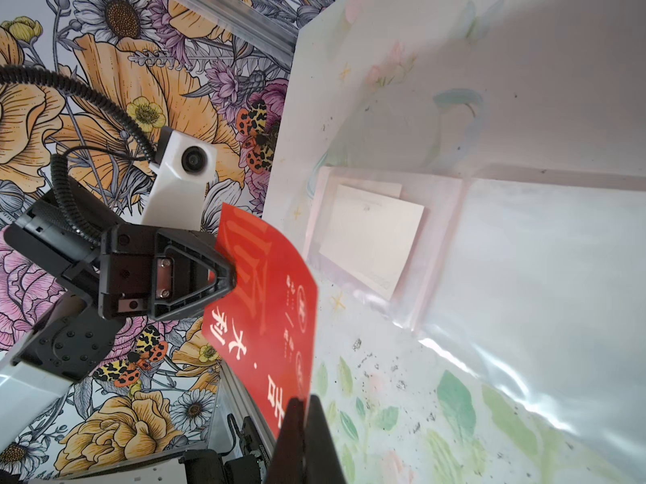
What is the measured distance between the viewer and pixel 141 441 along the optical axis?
24.96 inches

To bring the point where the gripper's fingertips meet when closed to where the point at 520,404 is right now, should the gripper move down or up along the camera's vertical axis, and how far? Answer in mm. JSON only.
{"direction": "down", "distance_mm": 53}

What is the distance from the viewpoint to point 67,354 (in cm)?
23.2

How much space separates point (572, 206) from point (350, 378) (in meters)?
0.269

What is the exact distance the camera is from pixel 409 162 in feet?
1.018

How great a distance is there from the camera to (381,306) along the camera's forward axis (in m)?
0.299

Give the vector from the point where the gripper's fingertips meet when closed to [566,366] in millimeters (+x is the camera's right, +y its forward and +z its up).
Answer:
(162, 90, -20)

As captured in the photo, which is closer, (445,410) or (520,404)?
(520,404)

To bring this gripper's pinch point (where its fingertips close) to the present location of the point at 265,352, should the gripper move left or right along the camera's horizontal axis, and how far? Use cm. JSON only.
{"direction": "left", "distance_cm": 2.4}

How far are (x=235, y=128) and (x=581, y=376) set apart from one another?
25.78 inches

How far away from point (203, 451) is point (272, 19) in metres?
0.791

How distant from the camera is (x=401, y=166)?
318mm

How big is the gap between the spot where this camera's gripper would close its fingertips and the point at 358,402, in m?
0.269

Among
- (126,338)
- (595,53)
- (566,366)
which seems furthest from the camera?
(126,338)

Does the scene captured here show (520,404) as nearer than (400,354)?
Yes

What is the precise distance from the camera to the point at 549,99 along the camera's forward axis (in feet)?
0.719

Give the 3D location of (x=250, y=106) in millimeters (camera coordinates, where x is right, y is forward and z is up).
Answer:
(-170, 627, 292)

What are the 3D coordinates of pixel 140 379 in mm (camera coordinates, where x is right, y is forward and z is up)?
(-438, 604, -308)

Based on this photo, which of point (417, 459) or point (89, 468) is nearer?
point (417, 459)

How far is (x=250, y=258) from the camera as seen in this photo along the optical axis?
0.528 ft

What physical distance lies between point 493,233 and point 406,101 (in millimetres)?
180

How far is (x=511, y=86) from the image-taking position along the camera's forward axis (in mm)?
242

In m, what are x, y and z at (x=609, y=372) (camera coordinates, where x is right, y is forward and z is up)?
(0.167, 0.170, -0.071)

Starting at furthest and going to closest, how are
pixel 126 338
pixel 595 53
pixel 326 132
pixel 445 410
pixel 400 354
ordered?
1. pixel 126 338
2. pixel 326 132
3. pixel 400 354
4. pixel 445 410
5. pixel 595 53

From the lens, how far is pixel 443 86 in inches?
11.48

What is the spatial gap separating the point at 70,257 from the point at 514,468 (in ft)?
1.306

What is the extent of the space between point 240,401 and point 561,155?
635 mm
